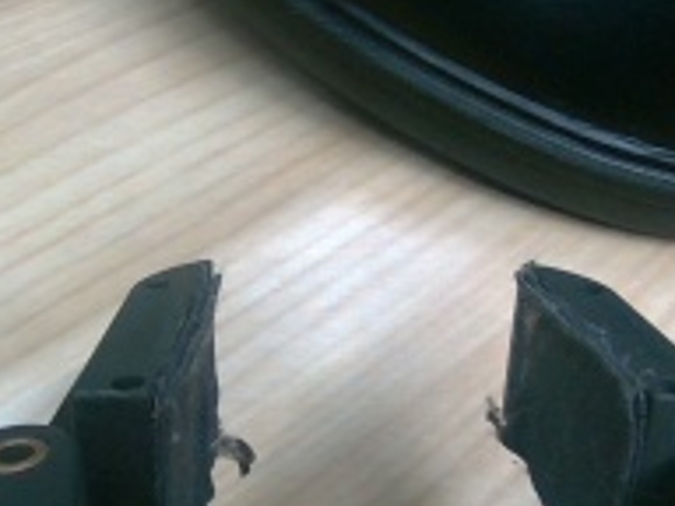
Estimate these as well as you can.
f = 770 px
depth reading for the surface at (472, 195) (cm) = 15.6
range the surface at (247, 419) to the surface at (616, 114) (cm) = 8.2
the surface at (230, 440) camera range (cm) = 12.3
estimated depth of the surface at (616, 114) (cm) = 13.5
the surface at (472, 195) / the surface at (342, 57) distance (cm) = 3.8
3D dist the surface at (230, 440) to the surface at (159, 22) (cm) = 9.8
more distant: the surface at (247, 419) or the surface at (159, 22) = surface at (159, 22)
